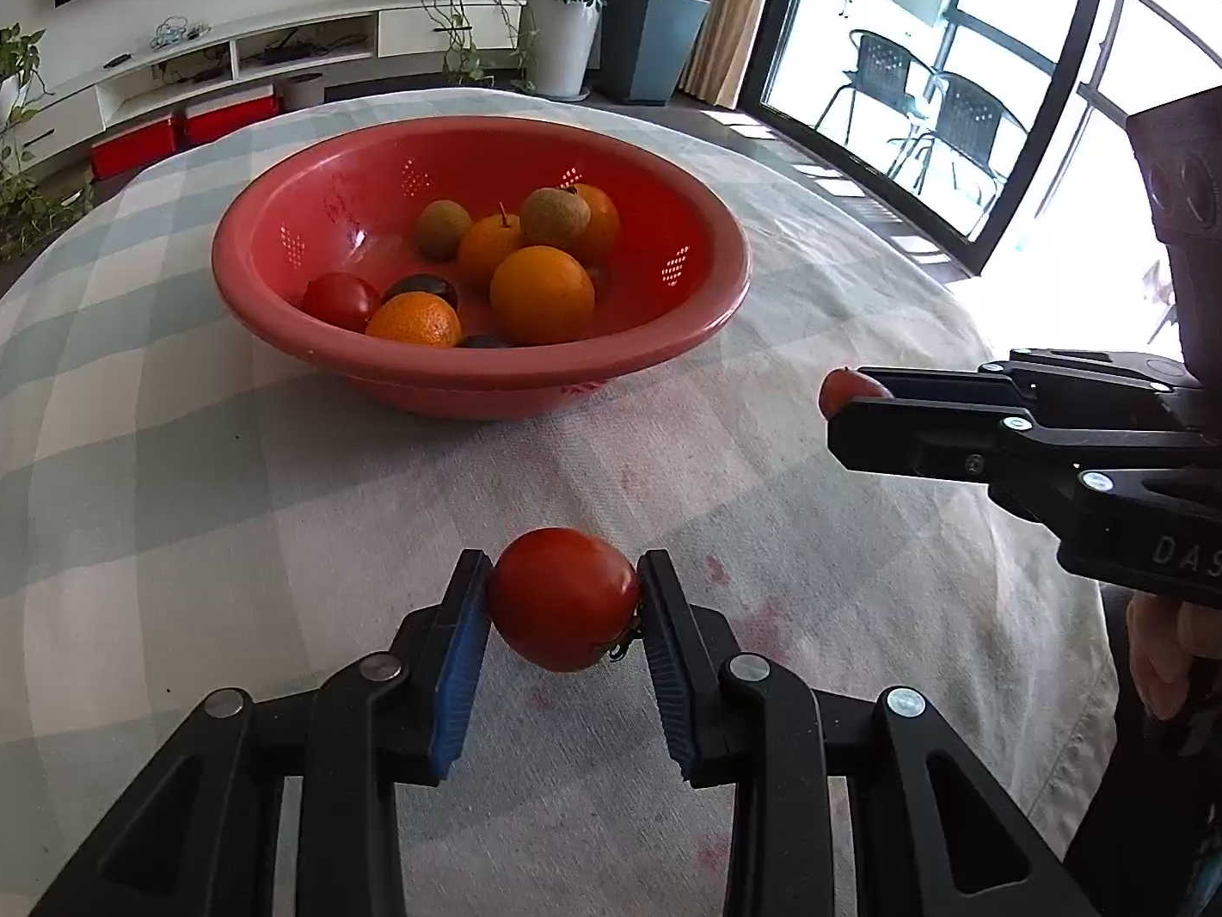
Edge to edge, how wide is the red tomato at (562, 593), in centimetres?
Approximately 3.0 cm.

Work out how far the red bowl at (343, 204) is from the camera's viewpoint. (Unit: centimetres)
Approximately 21.2 cm.

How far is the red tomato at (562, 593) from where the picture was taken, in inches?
Approximately 4.0 in.

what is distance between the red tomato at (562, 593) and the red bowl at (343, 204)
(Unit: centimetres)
Approximately 20.1 cm.

